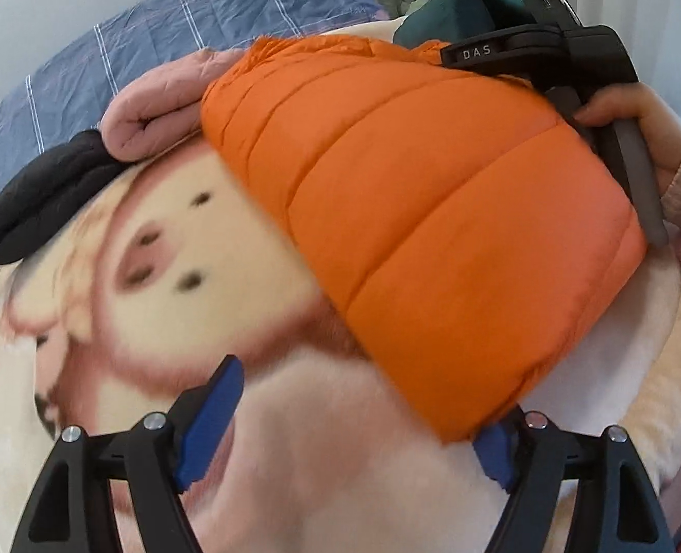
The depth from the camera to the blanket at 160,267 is 0.18 m.
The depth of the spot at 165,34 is 0.66 m.
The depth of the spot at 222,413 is 0.09 m.
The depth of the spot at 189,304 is 0.16 m.
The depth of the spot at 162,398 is 0.13 m.
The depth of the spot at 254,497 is 0.10 m.
